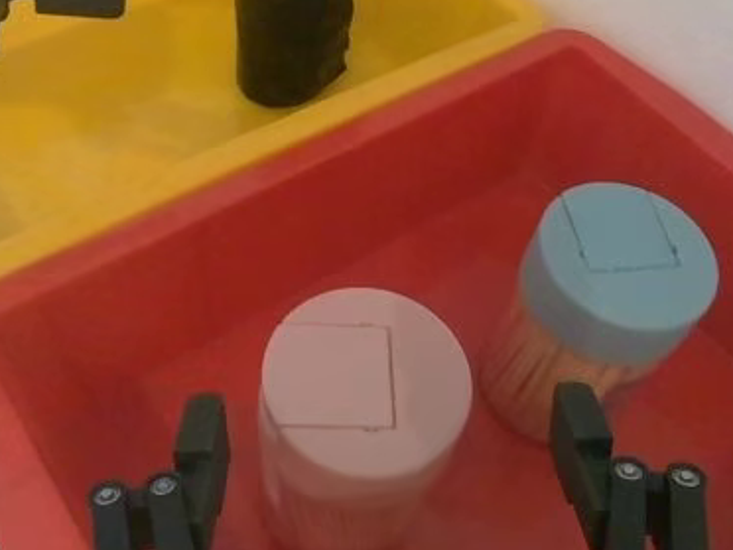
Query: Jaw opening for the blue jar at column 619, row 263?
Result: 43 mm.
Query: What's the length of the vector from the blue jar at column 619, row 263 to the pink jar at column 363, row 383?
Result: 76 mm.
